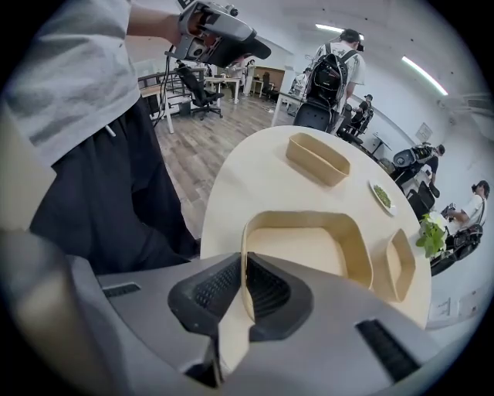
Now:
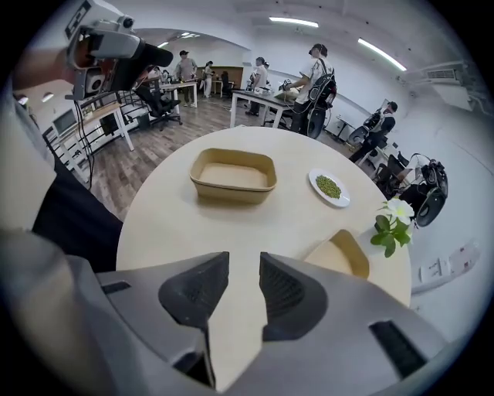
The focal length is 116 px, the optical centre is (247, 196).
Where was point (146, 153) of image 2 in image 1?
[186, 138]
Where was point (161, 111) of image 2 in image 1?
[204, 101]
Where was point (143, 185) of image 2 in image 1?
[228, 153]
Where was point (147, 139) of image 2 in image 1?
[187, 125]
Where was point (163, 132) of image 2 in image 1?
[203, 122]
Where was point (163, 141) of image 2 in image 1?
[203, 130]
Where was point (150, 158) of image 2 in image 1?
[190, 144]
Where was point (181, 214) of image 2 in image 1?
[279, 189]
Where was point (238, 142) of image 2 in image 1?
hidden
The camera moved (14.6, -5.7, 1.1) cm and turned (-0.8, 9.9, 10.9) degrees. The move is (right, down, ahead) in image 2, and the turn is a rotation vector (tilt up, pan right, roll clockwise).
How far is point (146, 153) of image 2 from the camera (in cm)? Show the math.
Match in image 1: (186, 138)
Lens distortion: too large to triangulate
Depth by eye ≈ 135.8 cm
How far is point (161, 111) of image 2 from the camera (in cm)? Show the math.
Match in image 1: (204, 101)
Lens distortion: too large to triangulate
Depth by eye ≈ 155.7 cm
